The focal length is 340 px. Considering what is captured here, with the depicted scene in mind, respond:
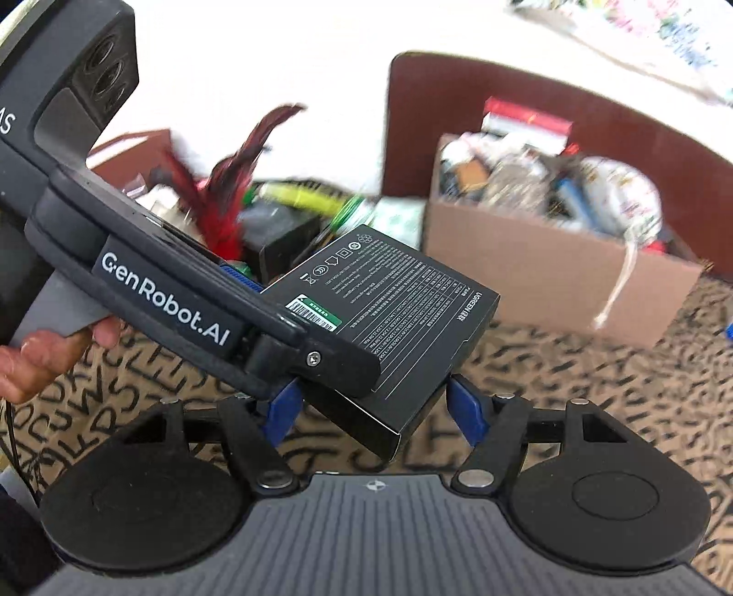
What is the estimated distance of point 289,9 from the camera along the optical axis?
1.327 feet

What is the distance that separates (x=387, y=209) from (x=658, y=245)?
280 mm

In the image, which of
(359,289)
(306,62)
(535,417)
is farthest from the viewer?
(306,62)

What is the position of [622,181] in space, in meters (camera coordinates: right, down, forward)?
(0.245, -0.115, 0.261)

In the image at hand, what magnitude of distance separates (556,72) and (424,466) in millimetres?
549

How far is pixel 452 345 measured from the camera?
0.140 m

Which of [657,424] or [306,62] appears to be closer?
[657,424]

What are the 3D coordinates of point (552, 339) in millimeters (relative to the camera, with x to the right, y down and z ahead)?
(180, 43, 316)

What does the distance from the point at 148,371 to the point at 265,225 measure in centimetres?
20.3

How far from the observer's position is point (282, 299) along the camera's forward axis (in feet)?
0.491

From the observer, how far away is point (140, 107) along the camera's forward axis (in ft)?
1.810

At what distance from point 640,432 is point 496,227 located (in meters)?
0.235

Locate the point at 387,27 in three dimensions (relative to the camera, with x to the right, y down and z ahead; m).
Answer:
(0.018, -0.416, 0.406)

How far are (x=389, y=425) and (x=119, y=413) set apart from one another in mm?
245

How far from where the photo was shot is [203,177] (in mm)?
637

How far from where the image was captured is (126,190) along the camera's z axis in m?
0.446

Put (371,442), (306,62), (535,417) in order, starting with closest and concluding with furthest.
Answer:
(535,417)
(371,442)
(306,62)

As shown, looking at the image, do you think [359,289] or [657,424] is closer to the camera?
[359,289]

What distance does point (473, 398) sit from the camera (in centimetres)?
10.4

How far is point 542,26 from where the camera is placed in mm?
347

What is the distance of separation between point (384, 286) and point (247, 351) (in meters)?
0.084

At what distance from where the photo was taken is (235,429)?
7.4 centimetres

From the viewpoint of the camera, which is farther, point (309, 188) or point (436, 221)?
point (309, 188)
